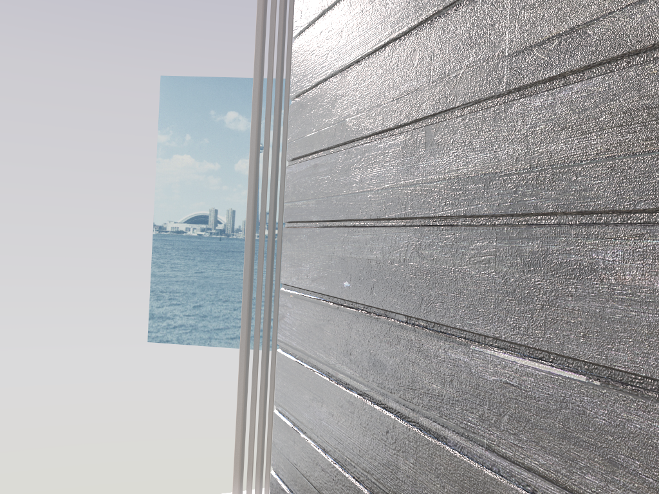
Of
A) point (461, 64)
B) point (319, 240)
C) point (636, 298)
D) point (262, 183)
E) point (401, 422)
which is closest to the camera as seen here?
point (636, 298)

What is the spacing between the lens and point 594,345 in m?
0.47

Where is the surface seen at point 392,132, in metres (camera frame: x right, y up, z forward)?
(0.09, 0.16, 0.80)

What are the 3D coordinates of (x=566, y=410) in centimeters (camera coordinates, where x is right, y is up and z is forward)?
(21, -14, 50)

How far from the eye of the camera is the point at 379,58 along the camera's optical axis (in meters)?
0.83

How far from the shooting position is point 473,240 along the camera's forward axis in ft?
2.03

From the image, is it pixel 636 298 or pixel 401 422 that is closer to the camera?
pixel 636 298

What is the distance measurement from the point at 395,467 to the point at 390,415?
6 cm

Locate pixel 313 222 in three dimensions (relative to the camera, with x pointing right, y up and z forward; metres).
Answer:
(-0.03, 0.05, 1.04)

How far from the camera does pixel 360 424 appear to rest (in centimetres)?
83

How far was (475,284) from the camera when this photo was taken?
61 centimetres

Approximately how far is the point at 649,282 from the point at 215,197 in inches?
1239

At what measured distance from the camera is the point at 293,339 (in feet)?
3.58

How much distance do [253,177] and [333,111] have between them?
682mm

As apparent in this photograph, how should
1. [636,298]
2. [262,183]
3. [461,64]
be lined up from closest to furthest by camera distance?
[636,298] < [461,64] < [262,183]

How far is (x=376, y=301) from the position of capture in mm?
807

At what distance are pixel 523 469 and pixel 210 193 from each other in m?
31.4

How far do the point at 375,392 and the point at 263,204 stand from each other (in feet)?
3.04

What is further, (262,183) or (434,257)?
(262,183)

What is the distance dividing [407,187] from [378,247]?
0.10 m

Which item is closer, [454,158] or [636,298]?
[636,298]

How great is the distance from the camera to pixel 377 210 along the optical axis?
0.82 metres

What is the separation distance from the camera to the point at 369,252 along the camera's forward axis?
2.73 feet
